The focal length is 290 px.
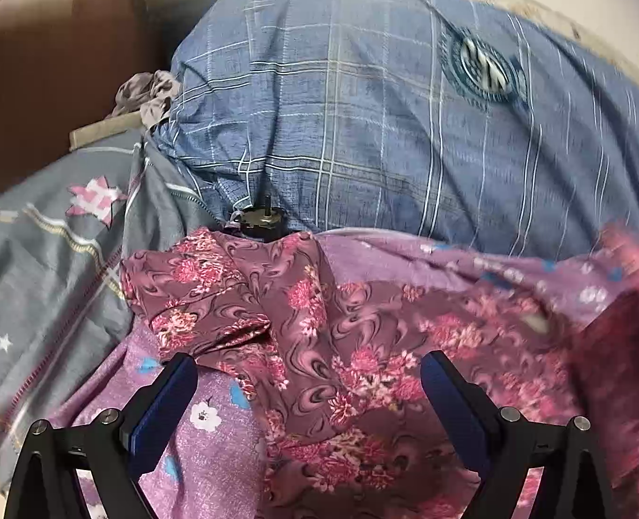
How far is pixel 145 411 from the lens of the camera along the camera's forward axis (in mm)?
64

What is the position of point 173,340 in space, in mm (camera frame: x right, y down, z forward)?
(-120, 66, 212)

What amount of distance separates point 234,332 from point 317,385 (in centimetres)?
7.9

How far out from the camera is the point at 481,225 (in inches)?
15.45

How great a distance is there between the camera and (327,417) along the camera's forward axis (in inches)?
7.40

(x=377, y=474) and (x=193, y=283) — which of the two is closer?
(x=377, y=474)

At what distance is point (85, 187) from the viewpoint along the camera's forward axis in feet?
0.90

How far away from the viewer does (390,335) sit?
0.25 meters

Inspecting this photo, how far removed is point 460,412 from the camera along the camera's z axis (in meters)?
0.07

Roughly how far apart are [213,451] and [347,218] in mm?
356

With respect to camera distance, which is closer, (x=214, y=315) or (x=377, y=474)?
(x=377, y=474)

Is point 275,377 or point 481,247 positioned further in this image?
point 481,247

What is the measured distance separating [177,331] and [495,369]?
289 millimetres

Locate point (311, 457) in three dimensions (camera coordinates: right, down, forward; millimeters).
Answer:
(-4, 133, 164)

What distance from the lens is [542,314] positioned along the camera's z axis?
25.4cm

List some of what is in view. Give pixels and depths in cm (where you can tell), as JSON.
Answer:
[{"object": "brown headboard", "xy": [23, 69]}, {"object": "purple flowered sheet", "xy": [207, 445], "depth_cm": 16.4}, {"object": "grey star-print pillow", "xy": [23, 281]}, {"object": "crumpled sleeve", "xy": [197, 299], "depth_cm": 24.4}, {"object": "big blue plaid cushion", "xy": [400, 116]}]

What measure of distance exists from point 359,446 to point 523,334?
0.676 feet

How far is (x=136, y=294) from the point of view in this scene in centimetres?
24.3
